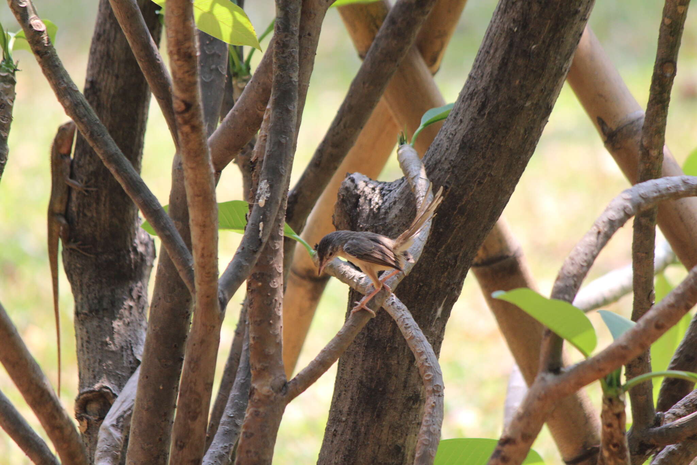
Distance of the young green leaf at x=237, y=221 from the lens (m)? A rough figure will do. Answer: Depth: 0.57 m.
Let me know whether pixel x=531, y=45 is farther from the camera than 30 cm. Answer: yes
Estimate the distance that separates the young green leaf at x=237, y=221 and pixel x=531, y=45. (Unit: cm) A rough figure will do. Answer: My estimate is 21 cm.
